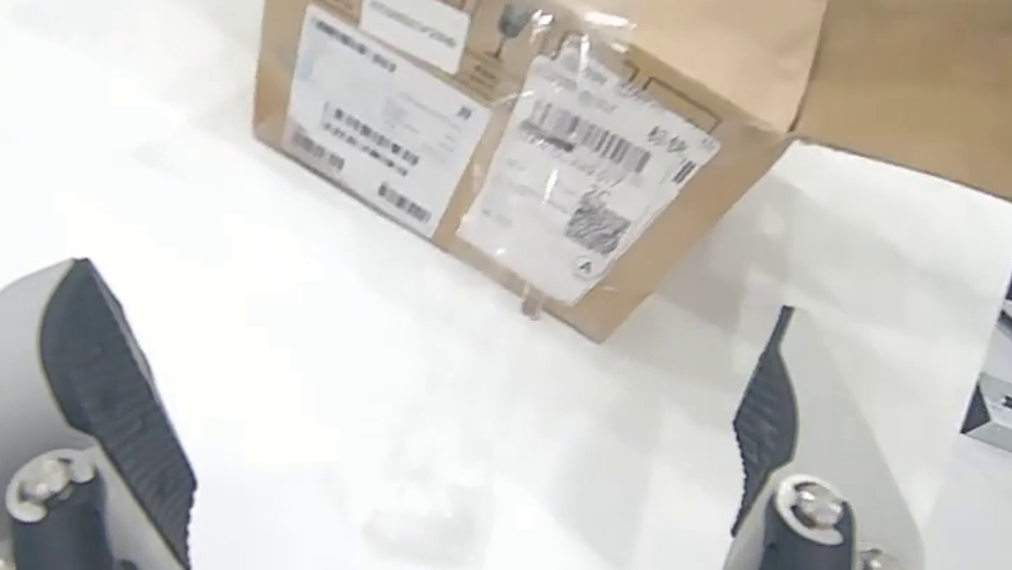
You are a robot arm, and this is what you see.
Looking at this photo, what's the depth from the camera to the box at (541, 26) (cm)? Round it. Approximately 27 cm.
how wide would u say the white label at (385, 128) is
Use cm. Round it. The white label at (385, 128): about 10 cm.
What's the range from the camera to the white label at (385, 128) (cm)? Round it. The white label at (385, 128) sits about 34 cm away.
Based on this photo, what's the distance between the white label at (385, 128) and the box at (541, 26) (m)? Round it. Straight line: 0.10 m.
